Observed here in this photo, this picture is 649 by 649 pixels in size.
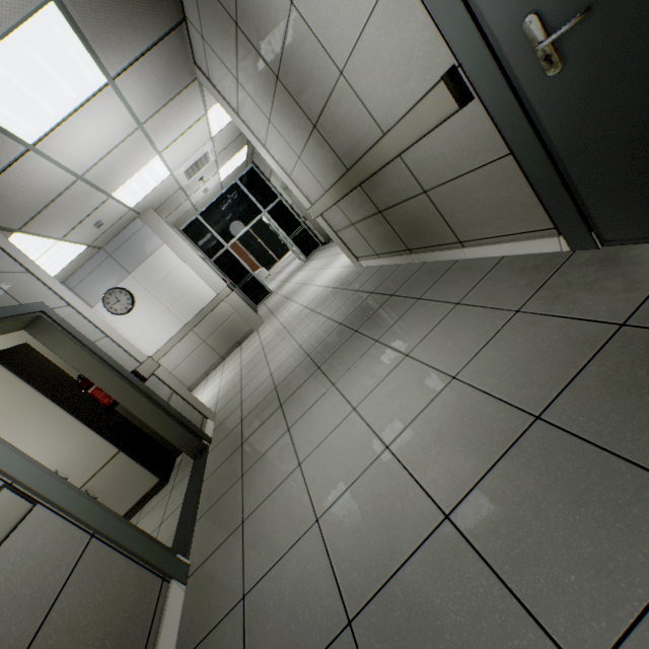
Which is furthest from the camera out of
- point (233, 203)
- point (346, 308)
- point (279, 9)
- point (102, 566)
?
point (233, 203)

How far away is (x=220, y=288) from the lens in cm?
712

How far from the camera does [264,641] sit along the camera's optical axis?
1320mm

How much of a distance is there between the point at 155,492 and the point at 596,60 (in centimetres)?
469

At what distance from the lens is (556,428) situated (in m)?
1.14

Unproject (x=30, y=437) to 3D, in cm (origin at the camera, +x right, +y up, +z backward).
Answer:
(-289, -111, -320)

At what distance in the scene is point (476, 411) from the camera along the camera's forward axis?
1441mm

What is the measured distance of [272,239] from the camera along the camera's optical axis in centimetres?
2327

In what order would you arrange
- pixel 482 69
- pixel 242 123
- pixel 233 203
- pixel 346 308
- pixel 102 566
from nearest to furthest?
pixel 482 69, pixel 102 566, pixel 346 308, pixel 242 123, pixel 233 203

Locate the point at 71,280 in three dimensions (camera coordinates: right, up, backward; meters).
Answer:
(-5.01, 0.87, -6.43)

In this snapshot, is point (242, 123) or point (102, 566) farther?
point (242, 123)

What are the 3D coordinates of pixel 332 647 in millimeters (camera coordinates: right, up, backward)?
(26, -1115, -1120)

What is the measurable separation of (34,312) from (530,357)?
3858 mm

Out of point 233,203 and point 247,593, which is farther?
point 233,203

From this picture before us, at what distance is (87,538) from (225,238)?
937cm

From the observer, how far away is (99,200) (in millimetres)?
4875

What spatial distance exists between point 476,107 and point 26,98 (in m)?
3.47

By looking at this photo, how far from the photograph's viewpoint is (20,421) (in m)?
3.15

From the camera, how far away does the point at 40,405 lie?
10.4ft

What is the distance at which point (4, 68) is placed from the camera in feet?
7.73

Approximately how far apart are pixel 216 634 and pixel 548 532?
155 centimetres

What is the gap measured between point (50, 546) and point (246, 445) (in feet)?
4.85

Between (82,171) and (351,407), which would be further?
(82,171)
